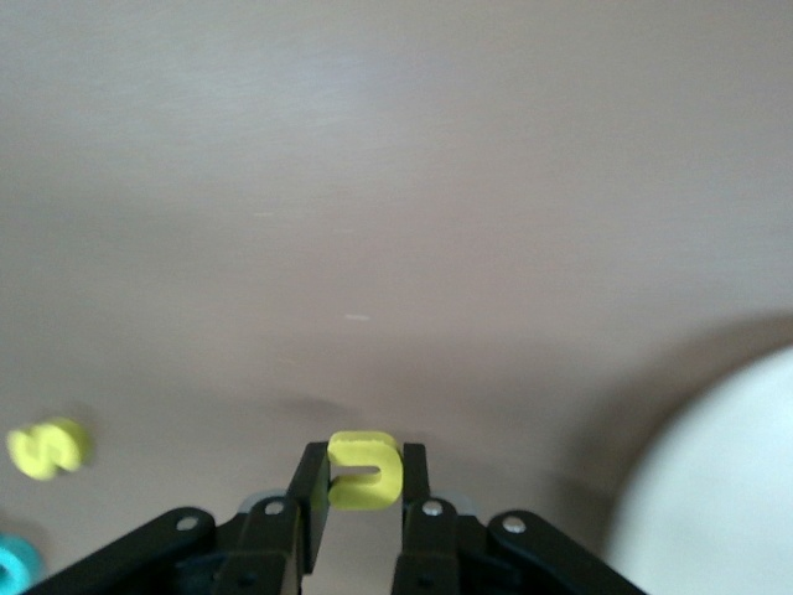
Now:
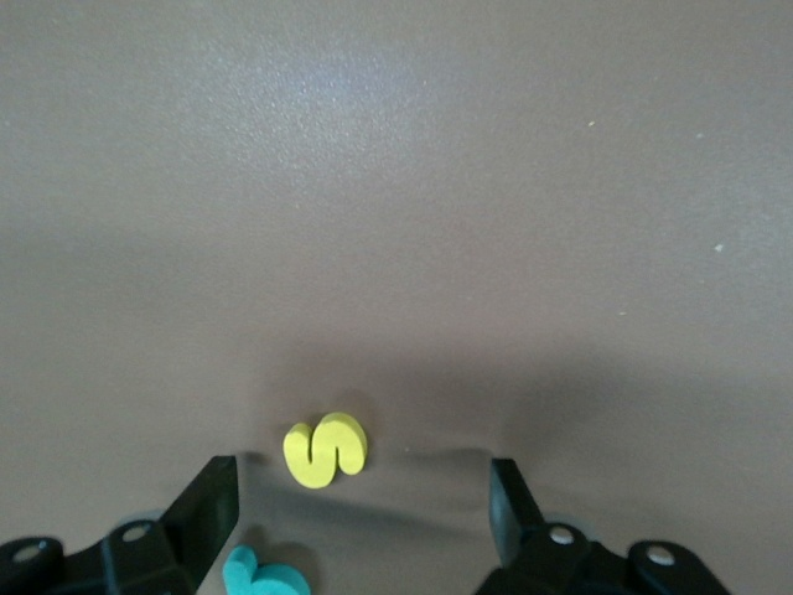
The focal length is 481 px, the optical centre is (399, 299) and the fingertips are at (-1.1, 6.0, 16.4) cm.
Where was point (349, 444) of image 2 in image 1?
[66, 447]
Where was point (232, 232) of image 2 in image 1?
out of view
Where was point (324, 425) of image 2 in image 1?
[42, 429]
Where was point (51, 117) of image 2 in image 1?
out of view
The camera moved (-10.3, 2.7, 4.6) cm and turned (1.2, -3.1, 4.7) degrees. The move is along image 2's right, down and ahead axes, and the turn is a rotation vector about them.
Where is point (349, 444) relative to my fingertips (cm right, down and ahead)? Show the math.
Match in image 1: (66, 447)
Lens distortion: small
Without the rotation = (66, 447) rotated by (-1.2, 3.1, -4.7) degrees = (114, 478)
Parallax in x = 114 - 349 = -235 px
Pixels from centre = 114 - 399 = -285 px
Depth = (focal length × move right - pixels from centre × move ahead) / parallax = (481 × (-10.3) - (-285) × 4.6) / (-235) = (-4954.3 - (-1311)) / (-235) = -3643.3 / (-235) = 15.5 cm
Right of the camera = (x - centre x) × depth / focal length = (349 - 399) × 15.5 / 481 = -1.6 cm
Down from the camera = (y - centre y) × depth / focal length = (444 - 299) × 15.5 / 481 = 4.7 cm
Offset = (right, down, depth) - fingertips = (-1.6, 4.7, 15.5) - (-1.1, 6.0, 16.4) = (-0.5, -1.3, -0.9) cm
Between the fingers? maybe
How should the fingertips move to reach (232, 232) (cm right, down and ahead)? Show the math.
Match in image 1: out of view, so can't triangulate
Depth by eye ≈ 15.2 cm
Right of the camera = (x - centre x) × depth / focal length = (232 - 399) × 15.2 / 481 = -5.3 cm
Down from the camera = (y - centre y) × depth / focal length = (232 - 299) × 15.2 / 481 = -2.1 cm
Offset = (right, down, depth) - fingertips = (-5.3, -2.1, 15.2) - (-1.1, 6.0, 16.4) = (-4.2, -8.1, -1.2) cm
Between the fingers? no
